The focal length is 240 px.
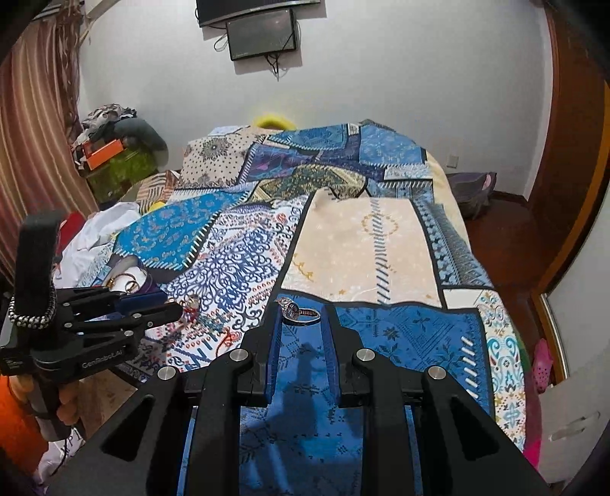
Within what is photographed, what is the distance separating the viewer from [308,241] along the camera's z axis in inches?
11.06

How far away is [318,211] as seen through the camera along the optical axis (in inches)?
12.73

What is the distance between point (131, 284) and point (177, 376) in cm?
28.5

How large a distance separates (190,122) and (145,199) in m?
0.809

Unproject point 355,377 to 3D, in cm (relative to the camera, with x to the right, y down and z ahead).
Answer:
(2.0, 4.3, 7.0)

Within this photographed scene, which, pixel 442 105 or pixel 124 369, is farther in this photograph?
pixel 442 105

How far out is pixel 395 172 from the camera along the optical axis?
0.536 meters

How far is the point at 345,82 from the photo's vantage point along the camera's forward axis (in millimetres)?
1107

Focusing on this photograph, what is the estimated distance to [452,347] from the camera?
161mm

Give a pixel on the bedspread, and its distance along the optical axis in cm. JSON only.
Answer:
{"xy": [400, 336], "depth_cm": 16.9}

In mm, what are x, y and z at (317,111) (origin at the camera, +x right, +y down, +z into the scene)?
(126, -869, 1269)

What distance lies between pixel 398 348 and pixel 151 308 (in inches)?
7.98

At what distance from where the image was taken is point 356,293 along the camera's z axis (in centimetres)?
22.2

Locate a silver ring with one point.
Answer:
(299, 312)

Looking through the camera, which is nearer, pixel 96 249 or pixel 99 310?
pixel 99 310

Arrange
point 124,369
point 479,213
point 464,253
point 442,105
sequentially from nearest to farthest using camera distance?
point 124,369 < point 464,253 < point 442,105 < point 479,213

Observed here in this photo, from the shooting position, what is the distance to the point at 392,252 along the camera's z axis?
262 mm

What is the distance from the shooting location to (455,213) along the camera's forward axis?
454 mm

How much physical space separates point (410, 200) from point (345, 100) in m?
1.176
